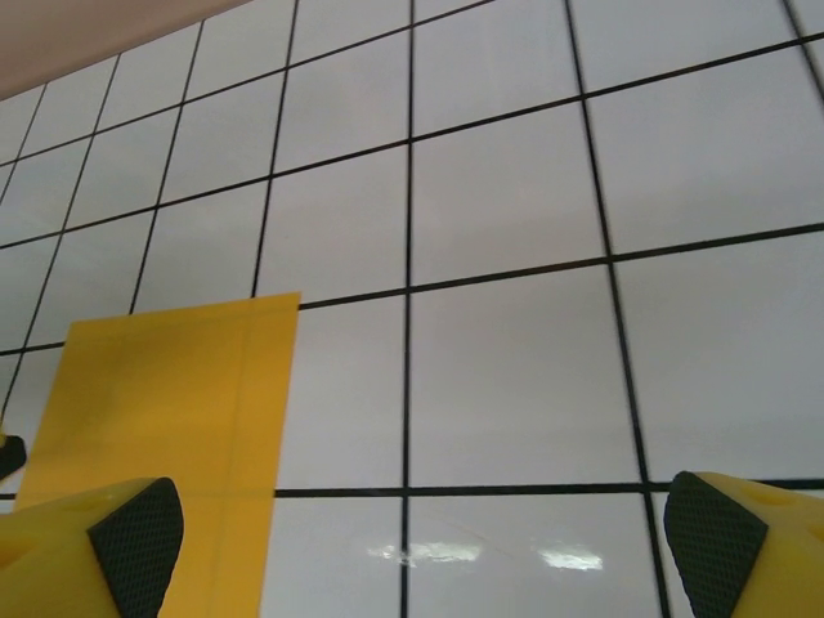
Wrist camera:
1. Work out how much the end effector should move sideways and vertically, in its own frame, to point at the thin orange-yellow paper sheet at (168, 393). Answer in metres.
Left: 0.147 meters / down: 0.103 meters
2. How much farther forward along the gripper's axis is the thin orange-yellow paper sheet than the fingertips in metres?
0.179 meters
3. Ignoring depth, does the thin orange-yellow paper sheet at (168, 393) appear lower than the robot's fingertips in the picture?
No
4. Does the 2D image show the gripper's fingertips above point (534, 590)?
Yes
